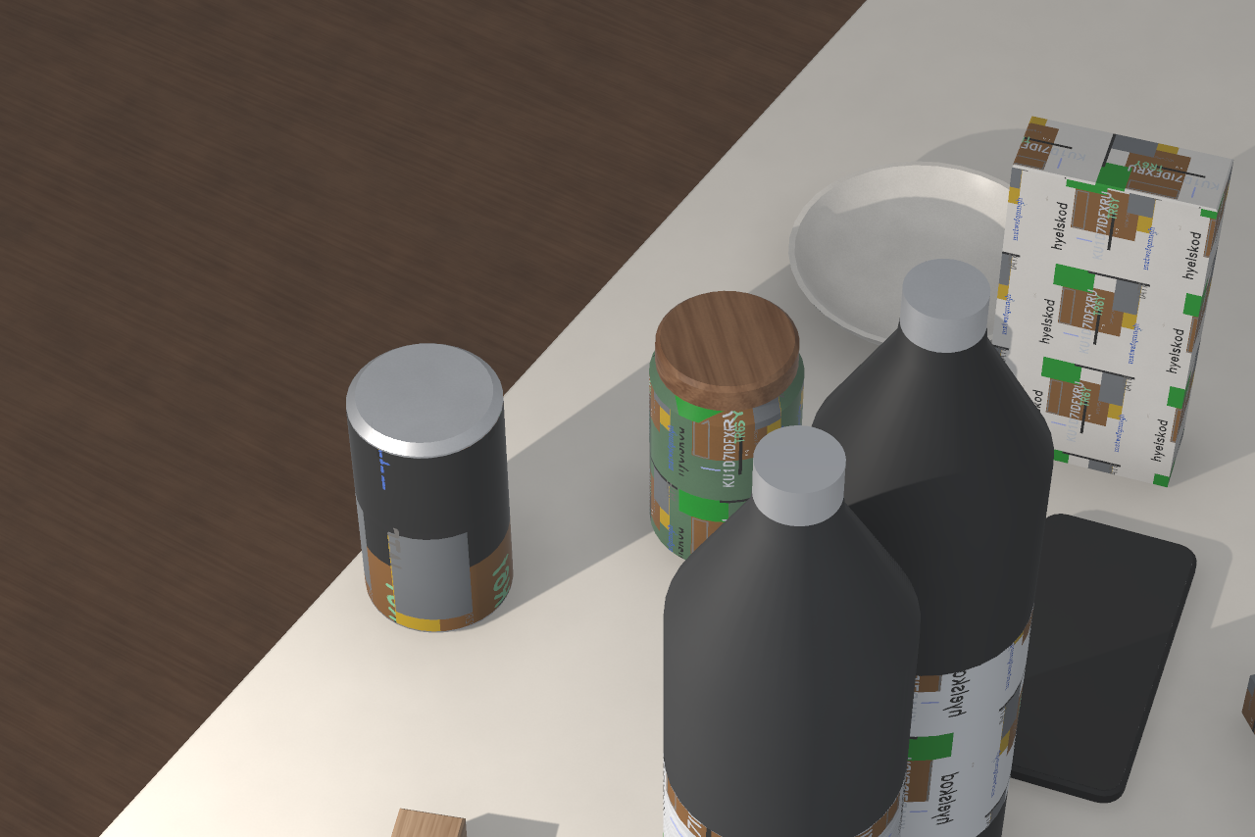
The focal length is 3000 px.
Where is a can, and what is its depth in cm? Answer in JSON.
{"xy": [431, 486], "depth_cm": 124.7}
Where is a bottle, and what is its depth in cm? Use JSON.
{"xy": [788, 663], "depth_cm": 99.0}
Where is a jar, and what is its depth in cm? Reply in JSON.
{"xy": [716, 408], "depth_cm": 126.8}
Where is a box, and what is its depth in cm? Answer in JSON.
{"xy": [1108, 290], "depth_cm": 130.3}
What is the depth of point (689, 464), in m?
1.29
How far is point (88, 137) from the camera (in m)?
2.93
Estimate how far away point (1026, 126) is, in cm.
155.1
